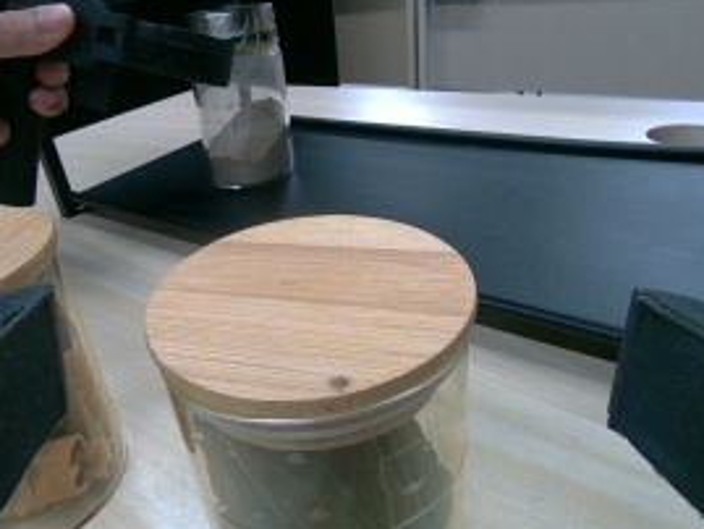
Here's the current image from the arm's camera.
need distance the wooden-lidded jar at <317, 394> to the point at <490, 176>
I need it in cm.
33.9 centimetres
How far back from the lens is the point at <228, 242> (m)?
0.179 metres
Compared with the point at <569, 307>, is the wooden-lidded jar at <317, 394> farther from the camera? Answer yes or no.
no
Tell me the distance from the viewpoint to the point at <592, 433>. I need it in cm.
23.5 centimetres
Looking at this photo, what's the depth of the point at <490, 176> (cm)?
42.7 centimetres
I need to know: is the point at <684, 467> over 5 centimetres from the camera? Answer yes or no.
yes
